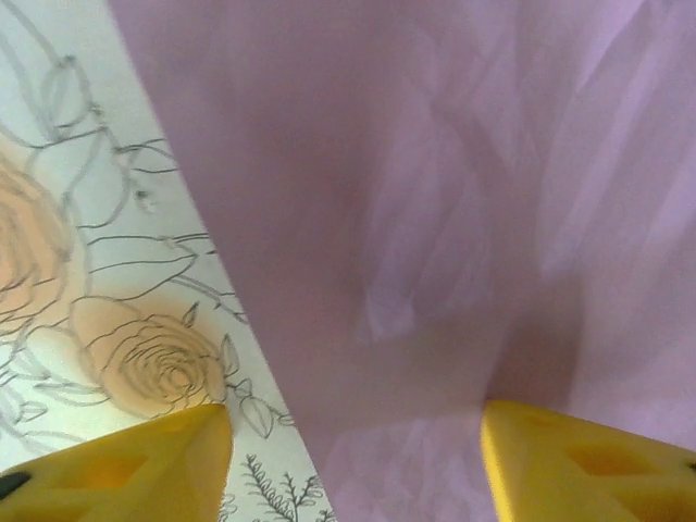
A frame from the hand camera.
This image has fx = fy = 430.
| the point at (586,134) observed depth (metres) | 0.076 |
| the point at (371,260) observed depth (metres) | 0.082 |
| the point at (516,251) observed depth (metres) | 0.084 |
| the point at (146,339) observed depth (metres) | 0.085 |
